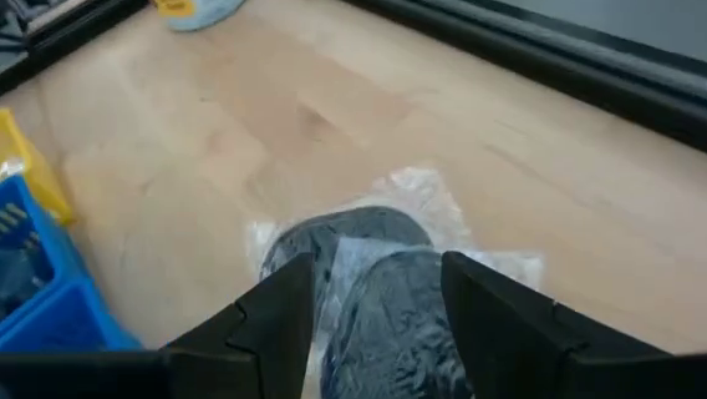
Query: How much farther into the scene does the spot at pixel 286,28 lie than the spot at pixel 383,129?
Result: 111 mm
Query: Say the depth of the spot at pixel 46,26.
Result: 494 mm
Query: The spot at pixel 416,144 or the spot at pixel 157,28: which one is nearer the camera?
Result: the spot at pixel 416,144
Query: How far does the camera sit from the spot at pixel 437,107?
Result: 277 mm
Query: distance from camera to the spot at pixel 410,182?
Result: 246 mm
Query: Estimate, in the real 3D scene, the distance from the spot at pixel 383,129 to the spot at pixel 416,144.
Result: 27 mm
